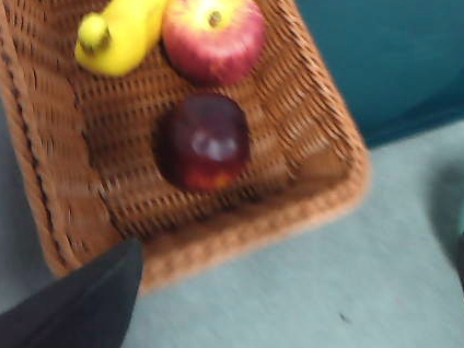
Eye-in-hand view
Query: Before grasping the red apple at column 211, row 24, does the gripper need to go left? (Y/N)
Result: Y
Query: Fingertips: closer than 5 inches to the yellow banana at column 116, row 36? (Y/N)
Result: N
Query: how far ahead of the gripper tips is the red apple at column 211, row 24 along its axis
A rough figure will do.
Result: 9 inches
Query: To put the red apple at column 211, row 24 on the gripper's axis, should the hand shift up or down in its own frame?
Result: up
